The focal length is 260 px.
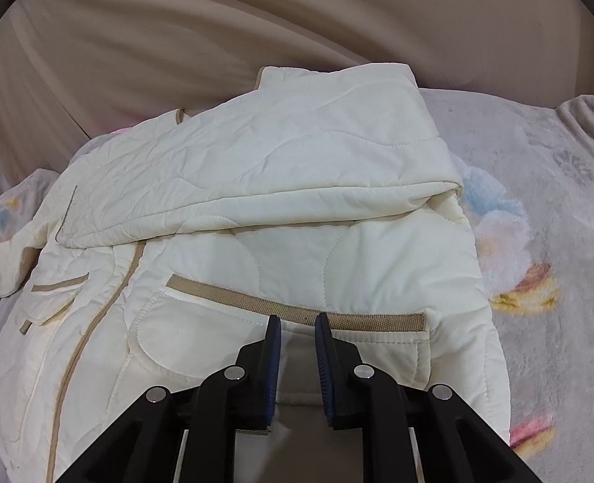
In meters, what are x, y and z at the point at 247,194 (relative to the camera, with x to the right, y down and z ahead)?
(-0.031, -0.030, 0.158)

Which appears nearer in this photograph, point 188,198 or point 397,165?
point 397,165

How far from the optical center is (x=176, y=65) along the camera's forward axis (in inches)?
11.42

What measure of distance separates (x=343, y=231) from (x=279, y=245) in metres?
0.04

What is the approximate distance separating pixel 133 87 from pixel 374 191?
449mm

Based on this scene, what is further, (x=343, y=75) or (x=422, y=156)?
(x=343, y=75)

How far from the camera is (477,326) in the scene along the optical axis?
9.2cm

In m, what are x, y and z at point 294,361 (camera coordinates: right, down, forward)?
(-0.001, 0.053, 0.105)

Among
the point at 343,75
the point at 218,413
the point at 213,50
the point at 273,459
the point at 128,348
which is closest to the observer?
the point at 218,413

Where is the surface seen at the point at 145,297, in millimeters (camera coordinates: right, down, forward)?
(-108, 38, 155)

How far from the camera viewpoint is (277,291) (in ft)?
0.44

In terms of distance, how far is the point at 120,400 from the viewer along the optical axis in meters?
0.10

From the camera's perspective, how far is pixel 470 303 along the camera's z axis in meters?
0.10

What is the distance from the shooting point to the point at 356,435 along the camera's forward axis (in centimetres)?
7.6

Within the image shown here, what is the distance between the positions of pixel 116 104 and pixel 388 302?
1.778 feet

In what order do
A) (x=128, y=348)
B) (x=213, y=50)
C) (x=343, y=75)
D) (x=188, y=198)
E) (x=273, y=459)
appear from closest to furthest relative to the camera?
1. (x=273, y=459)
2. (x=128, y=348)
3. (x=188, y=198)
4. (x=343, y=75)
5. (x=213, y=50)

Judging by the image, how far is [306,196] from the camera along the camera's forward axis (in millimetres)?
146

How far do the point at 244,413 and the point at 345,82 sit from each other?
9.84 inches

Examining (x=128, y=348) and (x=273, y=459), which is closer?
(x=273, y=459)

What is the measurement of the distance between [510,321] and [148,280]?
25.1 centimetres

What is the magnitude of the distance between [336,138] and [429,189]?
0.07 metres

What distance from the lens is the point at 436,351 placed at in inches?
3.63

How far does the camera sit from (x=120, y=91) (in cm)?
32.0
